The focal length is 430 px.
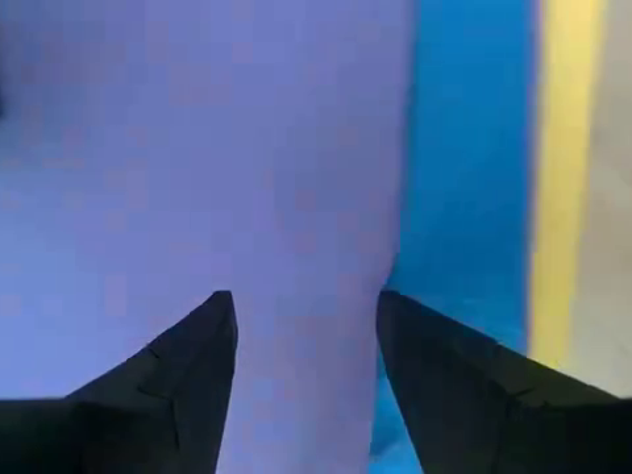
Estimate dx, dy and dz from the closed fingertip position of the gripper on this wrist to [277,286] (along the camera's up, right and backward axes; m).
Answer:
(0.004, -0.011, -0.017)

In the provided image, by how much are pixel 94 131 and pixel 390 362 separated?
0.369 feet

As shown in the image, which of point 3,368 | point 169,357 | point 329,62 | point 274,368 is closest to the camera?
point 169,357

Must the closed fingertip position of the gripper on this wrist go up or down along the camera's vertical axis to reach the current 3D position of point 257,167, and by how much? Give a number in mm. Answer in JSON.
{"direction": "up", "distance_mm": 38}

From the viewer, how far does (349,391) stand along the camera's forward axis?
0.424 feet

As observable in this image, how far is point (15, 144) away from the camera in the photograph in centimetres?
14.0

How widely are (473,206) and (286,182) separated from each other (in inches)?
1.89

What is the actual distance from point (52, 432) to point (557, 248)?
0.108m

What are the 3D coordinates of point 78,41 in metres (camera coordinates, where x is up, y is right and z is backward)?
(0.060, -0.073, -0.124)

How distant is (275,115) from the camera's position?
114 mm

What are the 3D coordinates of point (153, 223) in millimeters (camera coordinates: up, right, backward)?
(4, -52, -133)

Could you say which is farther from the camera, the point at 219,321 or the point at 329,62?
the point at 329,62

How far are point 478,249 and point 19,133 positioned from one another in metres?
0.151

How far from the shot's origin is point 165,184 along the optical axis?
12.8 centimetres

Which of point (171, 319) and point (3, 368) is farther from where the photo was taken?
point (3, 368)

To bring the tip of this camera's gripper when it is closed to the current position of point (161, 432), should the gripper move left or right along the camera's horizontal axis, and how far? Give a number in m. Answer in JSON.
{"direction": "left", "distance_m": 0.018}

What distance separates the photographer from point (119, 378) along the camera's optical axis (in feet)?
0.194

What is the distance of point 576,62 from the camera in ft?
0.316

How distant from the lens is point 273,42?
10.9 centimetres

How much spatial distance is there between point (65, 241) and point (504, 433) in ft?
0.476

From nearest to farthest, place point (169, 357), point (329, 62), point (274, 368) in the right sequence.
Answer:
point (169, 357) → point (329, 62) → point (274, 368)

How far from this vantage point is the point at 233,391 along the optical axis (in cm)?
14.1

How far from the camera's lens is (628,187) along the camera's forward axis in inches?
3.93

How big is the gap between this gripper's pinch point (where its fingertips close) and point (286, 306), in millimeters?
20

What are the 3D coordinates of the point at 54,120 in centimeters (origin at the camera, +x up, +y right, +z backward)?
(3.9, -8.7, -13.4)

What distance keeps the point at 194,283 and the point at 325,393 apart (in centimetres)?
5.3

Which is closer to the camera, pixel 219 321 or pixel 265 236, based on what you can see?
pixel 219 321
